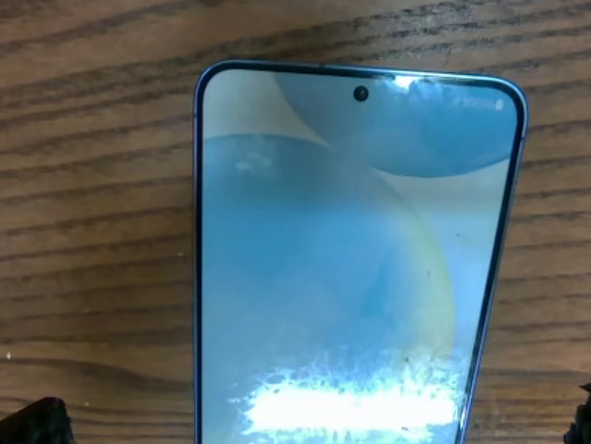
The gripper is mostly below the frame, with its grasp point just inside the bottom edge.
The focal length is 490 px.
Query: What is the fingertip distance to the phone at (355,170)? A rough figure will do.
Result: roughly 2 inches
